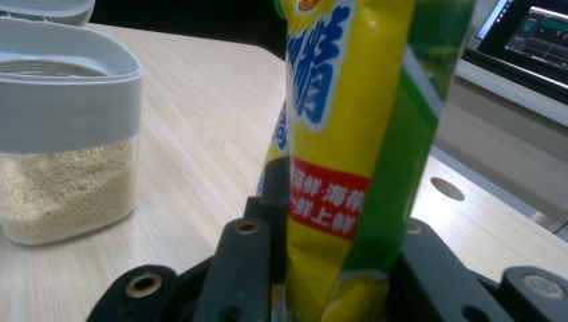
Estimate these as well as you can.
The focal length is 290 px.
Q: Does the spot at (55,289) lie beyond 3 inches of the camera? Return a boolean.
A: True
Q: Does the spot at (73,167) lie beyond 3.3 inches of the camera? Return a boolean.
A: True
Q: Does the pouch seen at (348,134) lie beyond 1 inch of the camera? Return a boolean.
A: True
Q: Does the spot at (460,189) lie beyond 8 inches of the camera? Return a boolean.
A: True
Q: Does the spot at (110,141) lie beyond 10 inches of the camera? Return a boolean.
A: False
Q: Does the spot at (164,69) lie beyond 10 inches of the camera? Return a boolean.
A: True
